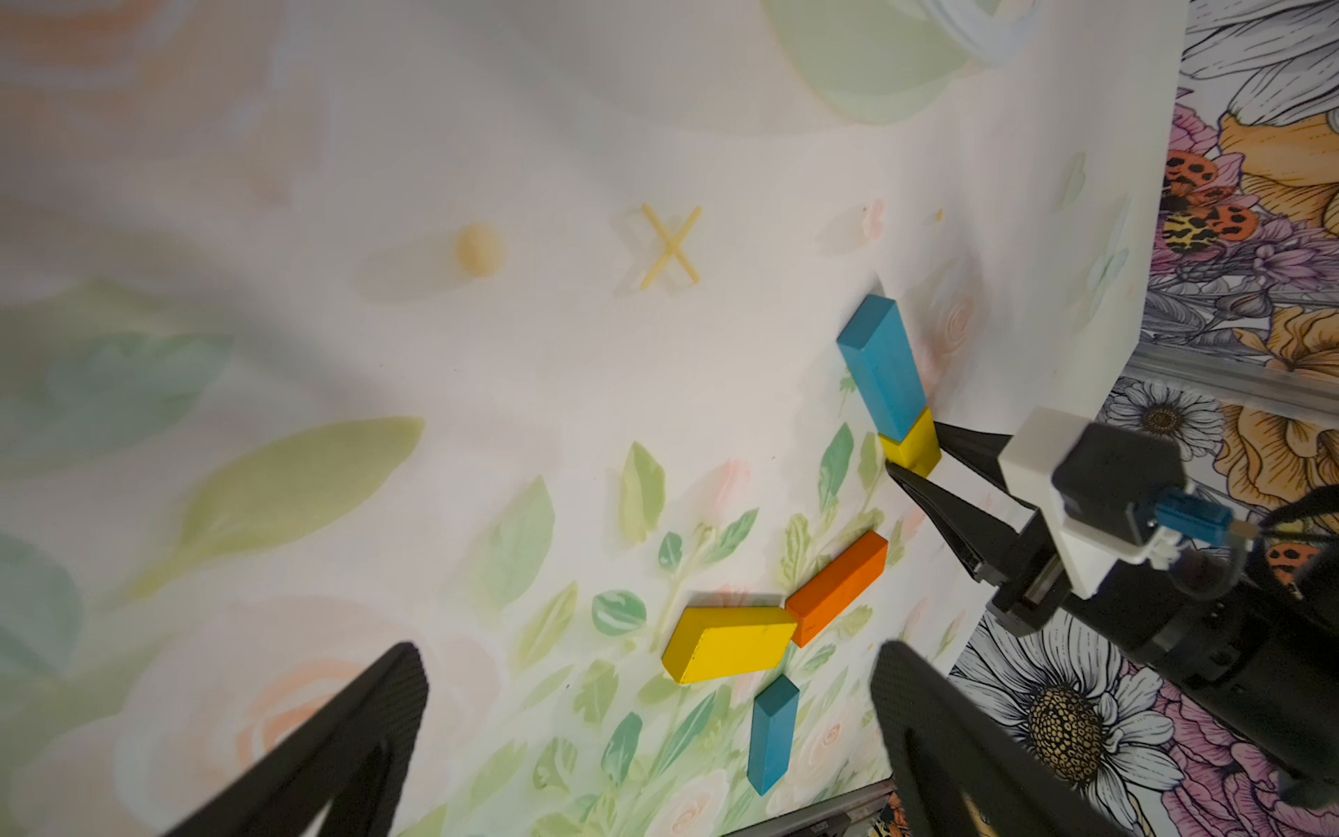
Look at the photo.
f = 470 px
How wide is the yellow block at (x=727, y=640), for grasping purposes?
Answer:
0.035 m
